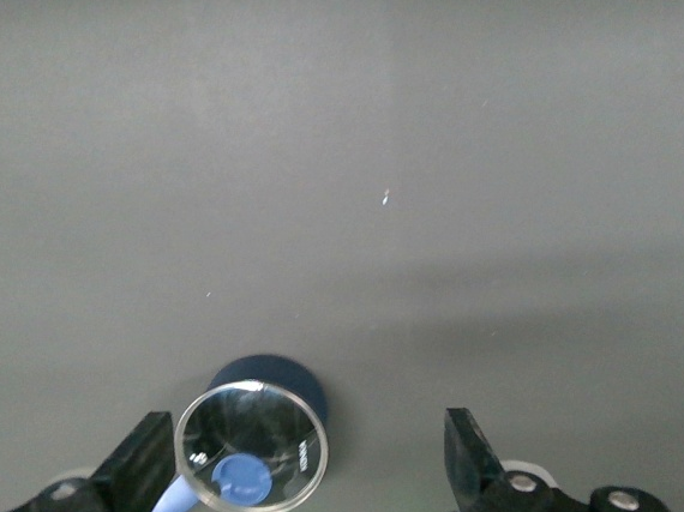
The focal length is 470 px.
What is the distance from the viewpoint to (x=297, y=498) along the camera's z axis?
51.8cm

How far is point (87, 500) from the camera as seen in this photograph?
0.099 metres

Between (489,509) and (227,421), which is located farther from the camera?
(227,421)

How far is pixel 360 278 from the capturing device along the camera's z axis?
0.555 metres

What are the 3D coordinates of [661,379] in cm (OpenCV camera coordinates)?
(39.8, 15.4, 57.3)

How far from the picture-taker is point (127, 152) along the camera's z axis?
0.530 m

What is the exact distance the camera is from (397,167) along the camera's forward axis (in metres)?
0.526

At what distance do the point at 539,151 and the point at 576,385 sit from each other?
0.966 ft

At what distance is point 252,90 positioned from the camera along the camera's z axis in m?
0.512

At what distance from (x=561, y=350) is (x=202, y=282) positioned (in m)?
0.447

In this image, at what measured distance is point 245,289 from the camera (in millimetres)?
562

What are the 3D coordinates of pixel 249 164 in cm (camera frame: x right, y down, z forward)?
(-10.6, -10.3, 52.9)

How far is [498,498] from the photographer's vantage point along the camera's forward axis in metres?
0.100

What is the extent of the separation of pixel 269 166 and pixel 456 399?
36.9 centimetres

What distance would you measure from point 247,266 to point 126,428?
28.2cm

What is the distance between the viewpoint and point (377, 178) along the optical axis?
1.735 feet

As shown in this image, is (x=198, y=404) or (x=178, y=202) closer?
(x=198, y=404)

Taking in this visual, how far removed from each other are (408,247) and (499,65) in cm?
22.0

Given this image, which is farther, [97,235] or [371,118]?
[97,235]

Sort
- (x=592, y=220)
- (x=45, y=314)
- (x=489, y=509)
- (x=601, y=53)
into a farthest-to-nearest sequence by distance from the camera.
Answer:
(x=45, y=314)
(x=592, y=220)
(x=601, y=53)
(x=489, y=509)

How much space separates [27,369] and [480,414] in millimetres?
588

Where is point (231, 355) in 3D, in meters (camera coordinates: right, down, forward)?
(-0.139, 0.125, 0.581)

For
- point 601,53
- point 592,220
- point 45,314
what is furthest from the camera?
point 45,314
